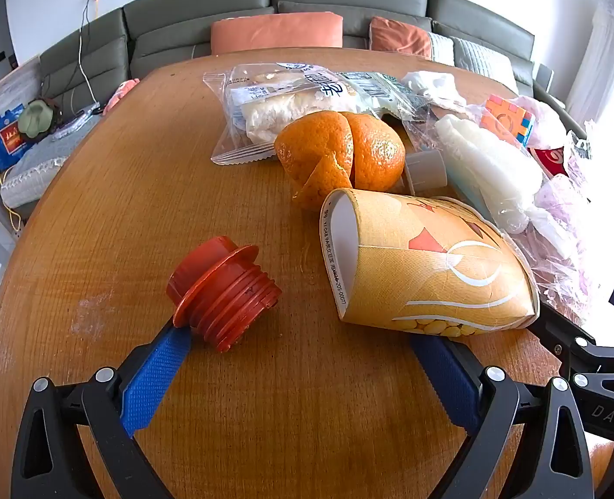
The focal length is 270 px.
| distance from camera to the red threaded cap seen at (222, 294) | 3 inches |
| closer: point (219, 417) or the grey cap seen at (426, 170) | point (219, 417) |
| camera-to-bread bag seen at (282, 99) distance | 6 inches |
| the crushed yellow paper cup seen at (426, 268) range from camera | 3 inches |
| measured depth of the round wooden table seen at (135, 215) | 6 inches |
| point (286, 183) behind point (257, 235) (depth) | 1 inch |
